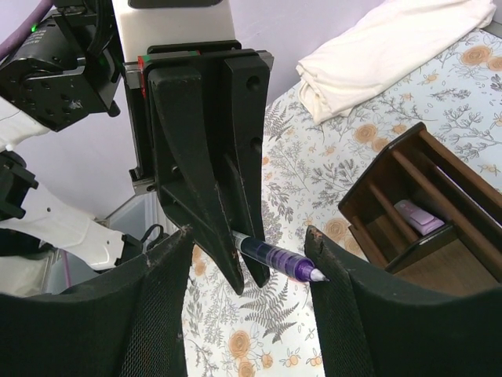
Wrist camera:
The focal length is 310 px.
The lateral shift required before the jaws line up with the organizer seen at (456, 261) is 20.1 cm right.
Moving straight along its axis, the tool tip reaches the level of the organizer after 5.9 cm.
